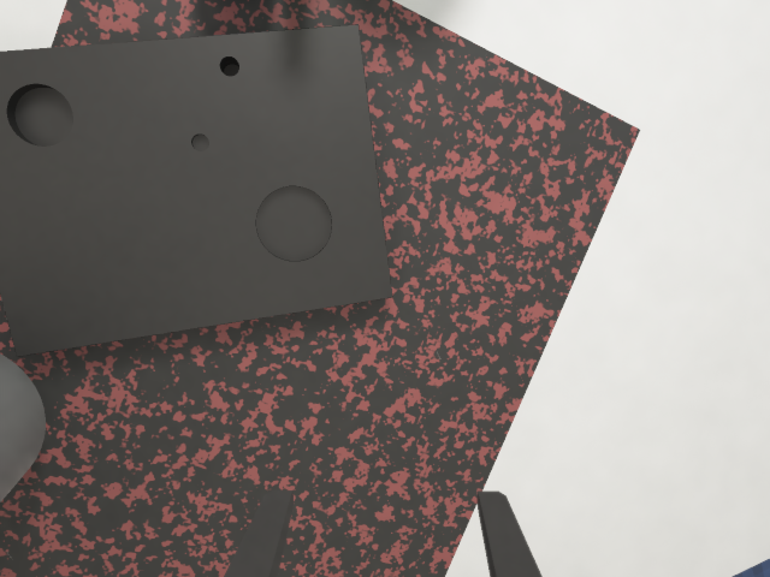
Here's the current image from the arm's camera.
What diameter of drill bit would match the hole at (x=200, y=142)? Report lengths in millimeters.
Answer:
9
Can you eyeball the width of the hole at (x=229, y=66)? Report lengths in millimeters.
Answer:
10
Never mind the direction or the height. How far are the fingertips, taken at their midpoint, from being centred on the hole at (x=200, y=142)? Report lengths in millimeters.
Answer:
120
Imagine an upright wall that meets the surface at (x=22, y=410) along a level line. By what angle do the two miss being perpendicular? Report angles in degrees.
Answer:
87
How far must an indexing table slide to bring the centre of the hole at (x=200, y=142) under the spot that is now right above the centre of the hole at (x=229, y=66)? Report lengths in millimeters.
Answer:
44
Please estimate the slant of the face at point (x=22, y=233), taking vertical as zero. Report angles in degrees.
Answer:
90
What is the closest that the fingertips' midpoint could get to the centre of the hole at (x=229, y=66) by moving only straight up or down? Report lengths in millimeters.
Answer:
148
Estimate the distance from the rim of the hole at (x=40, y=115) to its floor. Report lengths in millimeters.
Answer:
8
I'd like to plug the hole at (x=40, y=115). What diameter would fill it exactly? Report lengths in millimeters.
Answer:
31
